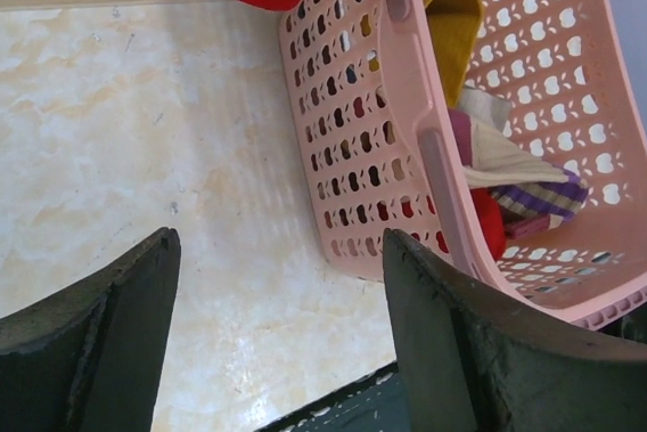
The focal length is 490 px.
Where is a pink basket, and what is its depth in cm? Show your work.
Position in the image: (586, 269)
Endpoints: (307, 176), (629, 89)
Size in pixels = √((629 − 307)² + (176 − 89)²) = 334 px
Physical size ≈ 23.1 cm
Distance = focal length × physical size / size in pixels = 490 × 23.1 / 334 = 33.9 cm
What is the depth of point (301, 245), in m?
0.386
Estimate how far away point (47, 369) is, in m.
0.066
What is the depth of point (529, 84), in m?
0.390
